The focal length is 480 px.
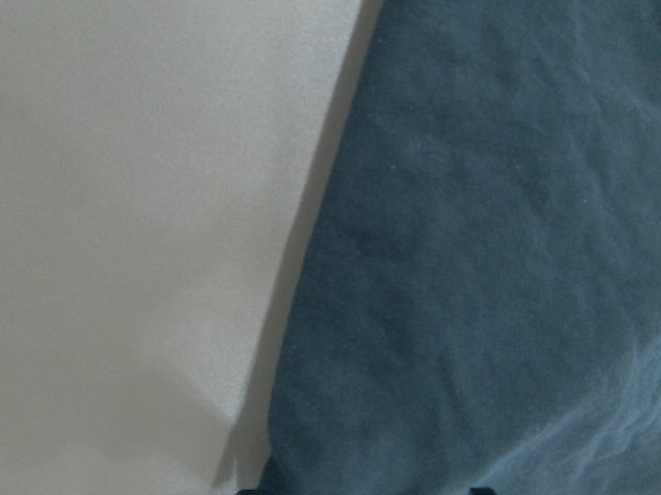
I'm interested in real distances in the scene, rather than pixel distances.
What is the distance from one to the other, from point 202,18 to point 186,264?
7.0cm

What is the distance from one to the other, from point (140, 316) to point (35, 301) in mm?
27

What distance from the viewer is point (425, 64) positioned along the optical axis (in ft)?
0.528

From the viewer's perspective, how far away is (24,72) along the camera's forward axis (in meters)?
0.122

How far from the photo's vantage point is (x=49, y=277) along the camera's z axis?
0.429 feet

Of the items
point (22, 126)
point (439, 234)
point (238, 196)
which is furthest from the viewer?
point (439, 234)

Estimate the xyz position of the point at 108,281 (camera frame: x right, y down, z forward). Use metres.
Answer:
(-0.063, 0.010, 0.137)

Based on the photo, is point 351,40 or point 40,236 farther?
point 351,40

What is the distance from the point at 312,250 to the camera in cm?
15.7

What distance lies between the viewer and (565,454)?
0.222 metres

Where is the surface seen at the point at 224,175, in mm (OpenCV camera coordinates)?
(-32, -22, 144)

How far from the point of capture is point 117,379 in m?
0.142

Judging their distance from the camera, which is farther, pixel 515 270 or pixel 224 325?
pixel 515 270

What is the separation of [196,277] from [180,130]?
4.3 centimetres

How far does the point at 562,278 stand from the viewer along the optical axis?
7.90 inches

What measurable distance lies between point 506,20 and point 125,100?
131 millimetres

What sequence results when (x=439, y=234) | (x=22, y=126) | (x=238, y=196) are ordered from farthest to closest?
(x=439, y=234) → (x=238, y=196) → (x=22, y=126)

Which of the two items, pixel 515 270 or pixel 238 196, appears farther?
pixel 515 270

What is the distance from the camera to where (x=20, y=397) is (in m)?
0.133

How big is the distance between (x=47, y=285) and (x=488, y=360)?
0.506ft

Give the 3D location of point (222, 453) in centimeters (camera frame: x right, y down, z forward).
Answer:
(-3.5, 6.8, 15.8)

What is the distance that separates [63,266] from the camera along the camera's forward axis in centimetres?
13.2

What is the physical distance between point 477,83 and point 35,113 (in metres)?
0.138
